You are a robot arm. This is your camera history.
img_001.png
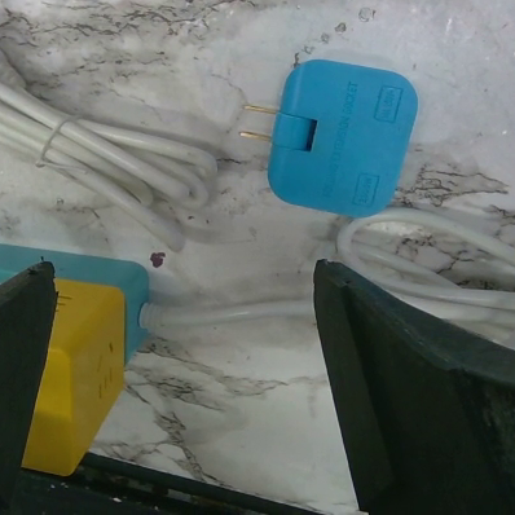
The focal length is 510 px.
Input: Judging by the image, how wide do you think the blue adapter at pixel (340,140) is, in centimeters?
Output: 5.8 centimetres
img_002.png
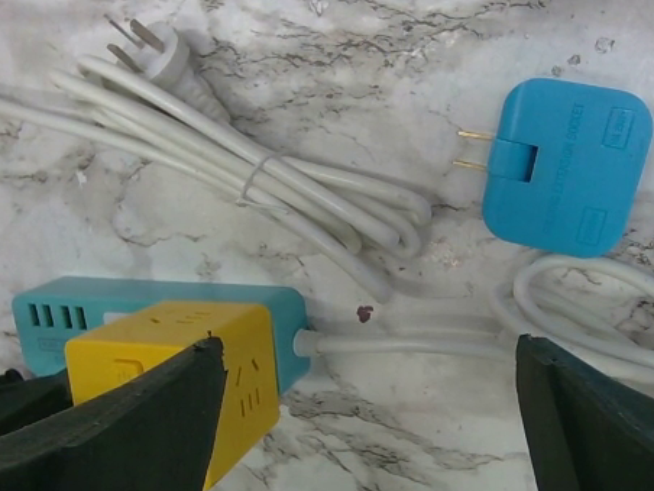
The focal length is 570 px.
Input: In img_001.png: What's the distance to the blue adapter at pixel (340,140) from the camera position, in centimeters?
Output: 22.0 centimetres
